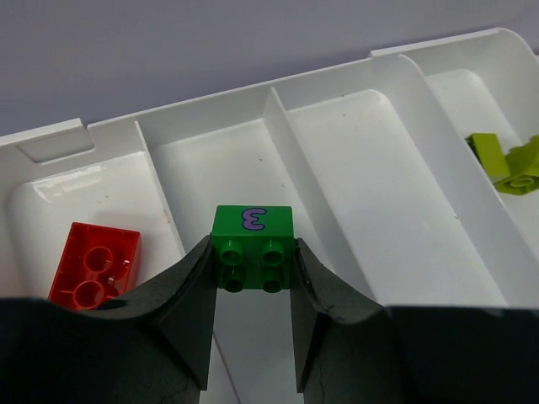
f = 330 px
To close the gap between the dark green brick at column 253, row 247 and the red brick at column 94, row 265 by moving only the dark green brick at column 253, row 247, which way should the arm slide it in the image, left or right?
left
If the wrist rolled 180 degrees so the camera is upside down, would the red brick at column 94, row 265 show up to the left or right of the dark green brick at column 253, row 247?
right
